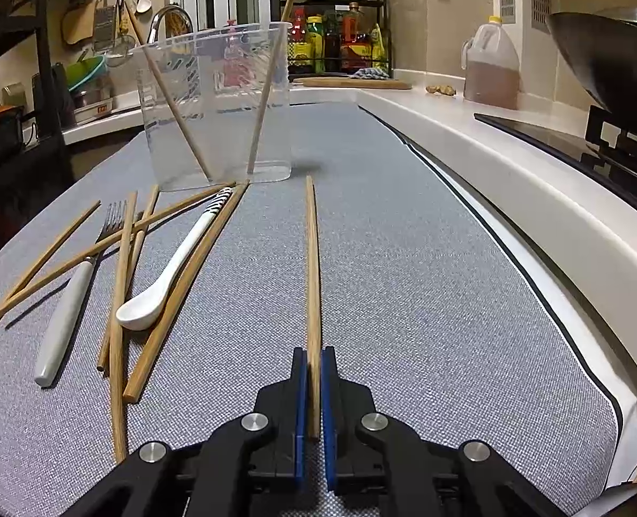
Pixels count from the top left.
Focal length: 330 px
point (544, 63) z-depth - 64 cm
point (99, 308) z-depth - 16 cm
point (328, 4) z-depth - 98 cm
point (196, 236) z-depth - 22 cm
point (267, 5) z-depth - 108 cm
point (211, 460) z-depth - 6 cm
